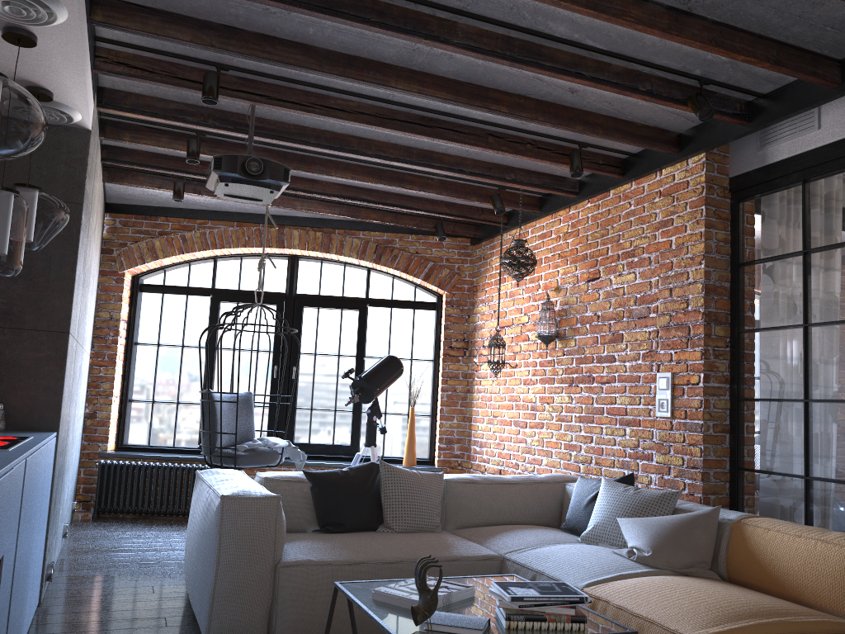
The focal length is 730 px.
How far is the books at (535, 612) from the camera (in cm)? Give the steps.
Edges: (496, 609), (586, 616)
Actual span ≈ 28.6 cm
Span in pixels = √((586 − 496)² + (616 − 609)²) = 90 px
Distance = focal length × actual span ÷ span in pixels = 730 × 28.6 ÷ 90 = 232.0 cm
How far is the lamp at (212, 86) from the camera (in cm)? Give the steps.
Edges: (217, 68), (213, 105)
Actual span ≈ 18.8 cm
Span in pixels = √((217 − 213)² + (105 − 68)²) = 37 px
Distance = focal length × actual span ÷ span in pixels = 730 × 18.8 ÷ 37 = 370.9 cm
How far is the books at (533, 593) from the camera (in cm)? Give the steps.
Edges: (491, 591), (582, 592)
Actual span ≈ 29.0 cm
Span in pixels = √((582 − 491)² + (592 − 591)²) = 91 px
Distance = focal length × actual span ÷ span in pixels = 730 × 29.0 ÷ 91 = 232.6 cm
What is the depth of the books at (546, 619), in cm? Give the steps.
Edges: (496, 619), (586, 629)
Actual span ≈ 29.1 cm
Span in pixels = √((586 − 496)² + (629 − 619)²) = 91 px
Distance = focal length × actual span ÷ span in pixels = 730 × 29.1 ÷ 91 = 233.4 cm
